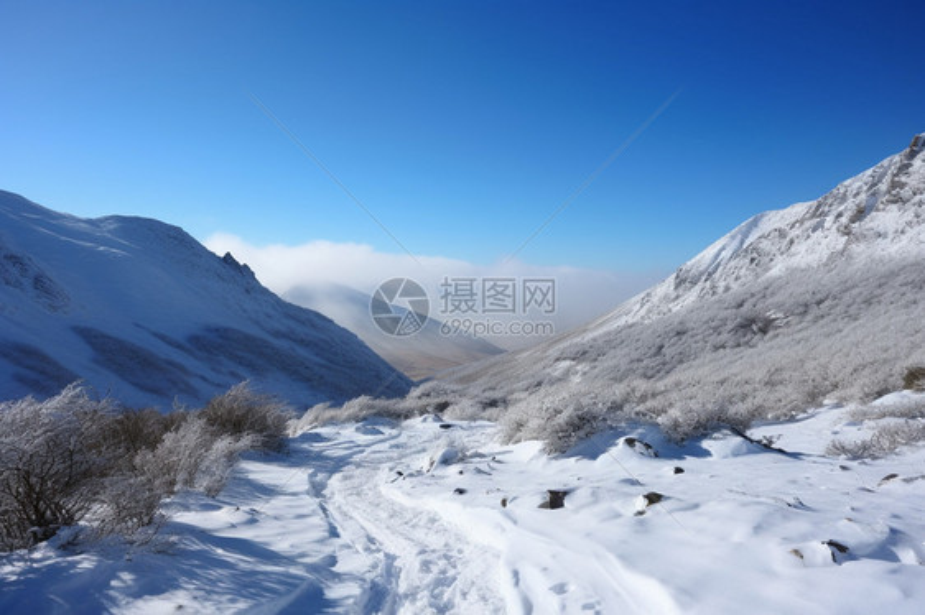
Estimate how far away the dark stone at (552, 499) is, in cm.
478.5
